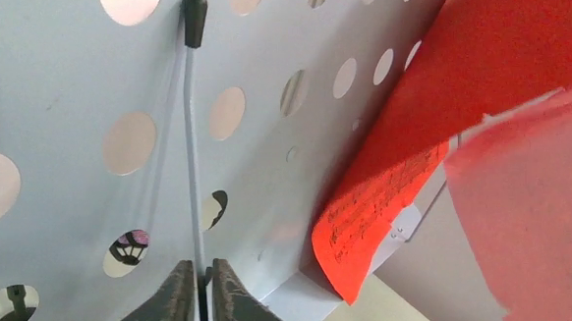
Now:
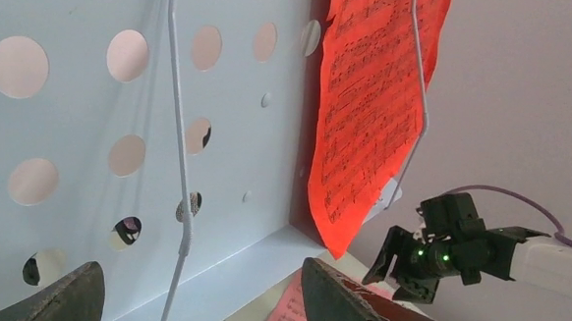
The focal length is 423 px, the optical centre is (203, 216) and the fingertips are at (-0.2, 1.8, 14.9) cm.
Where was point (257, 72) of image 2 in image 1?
[282, 127]
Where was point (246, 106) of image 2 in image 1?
[266, 167]
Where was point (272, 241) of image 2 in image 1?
[281, 292]
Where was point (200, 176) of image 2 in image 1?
[212, 250]
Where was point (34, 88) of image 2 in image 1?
[1, 210]
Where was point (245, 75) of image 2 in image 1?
[268, 134]
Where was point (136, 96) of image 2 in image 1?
[138, 187]
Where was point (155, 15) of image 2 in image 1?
[165, 89]
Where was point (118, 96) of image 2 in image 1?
[116, 191]
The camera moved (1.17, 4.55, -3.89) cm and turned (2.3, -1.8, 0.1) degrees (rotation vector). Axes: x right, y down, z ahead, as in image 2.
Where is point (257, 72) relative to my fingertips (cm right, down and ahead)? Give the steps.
In image 1: (282, 127)
Lens distortion: small
With the camera's turn undone = (282, 127) rotated by (-2.3, 1.8, -0.1) degrees = (295, 144)
Parallax in y = 144 - 72 = 72 px
Pixels from centre = 144 - 216 = -72 px
Depth = (focal length × move down - pixels from centre × move ahead) / parallax = (423 × 4.55 - (-72) × (-3.89)) / 72 = (1924.65 - 280.08) / 72 = 1644.57 / 72 = 22.8 cm
Right of the camera = (x - centre x) × depth / focal length = (257 - 203) × 22.8 / 423 = 2.9 cm
Down from the camera = (y - centre y) × depth / focal length = (72 - 216) × 22.8 / 423 = -7.8 cm
Offset = (right, down, depth) - fingertips = (2.9, -7.8, 22.8) - (-0.2, 1.8, 14.9) = (3.1, -9.6, 7.9) cm
Between the fingers? no
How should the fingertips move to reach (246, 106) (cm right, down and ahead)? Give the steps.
In image 1: (266, 167)
Lens distortion: small
With the camera's turn undone = (266, 167) rotated by (-2.3, 1.8, -0.1) degrees = (279, 184)
Parallax in y = 184 - 106 = 78 px
Pixels from centre = 184 - 216 = -32 px
Depth = (focal length × move down - pixels from centre × move ahead) / parallax = (423 × 4.55 - (-32) × (-3.89)) / 78 = (1924.65 - 124.48) / 78 = 1800.17 / 78 = 23.1 cm
Right of the camera = (x - centre x) × depth / focal length = (246 - 203) × 23.1 / 423 = 2.3 cm
Down from the camera = (y - centre y) × depth / focal length = (106 - 216) × 23.1 / 423 = -6.0 cm
Offset = (right, down, depth) - fingertips = (2.3, -6.0, 23.1) - (-0.2, 1.8, 14.9) = (2.5, -7.8, 8.2) cm
Between the fingers? no
